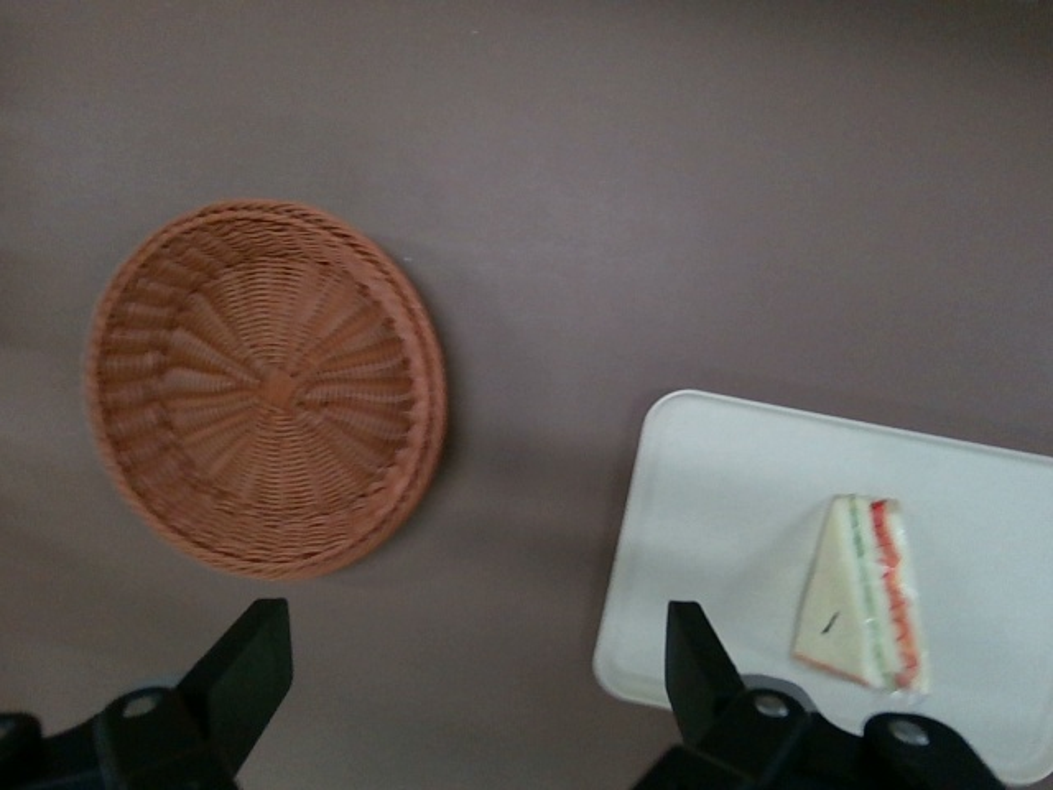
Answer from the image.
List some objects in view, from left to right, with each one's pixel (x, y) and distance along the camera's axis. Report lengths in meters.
brown wicker basket: [267, 387], 0.529 m
white tray: [728, 497], 0.513 m

